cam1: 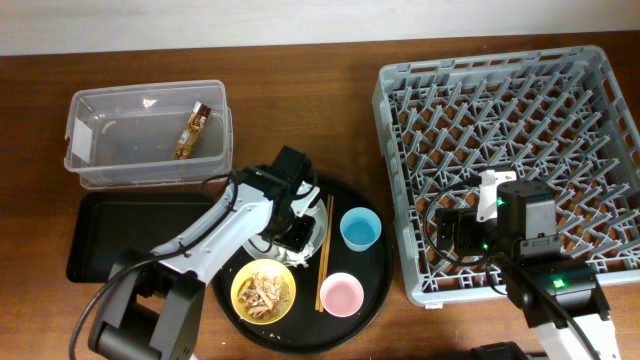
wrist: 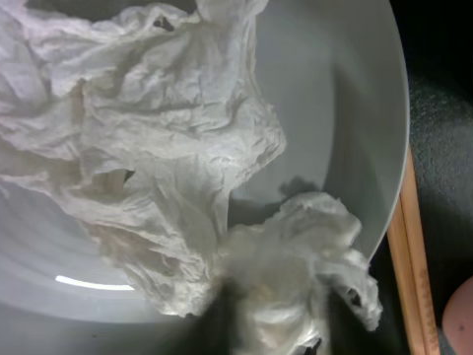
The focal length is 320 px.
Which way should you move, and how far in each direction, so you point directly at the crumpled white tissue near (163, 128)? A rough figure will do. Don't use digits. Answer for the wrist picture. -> Left by one inch, then up by two inches.
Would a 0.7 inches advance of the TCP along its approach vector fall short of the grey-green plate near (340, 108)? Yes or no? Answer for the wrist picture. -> Yes.
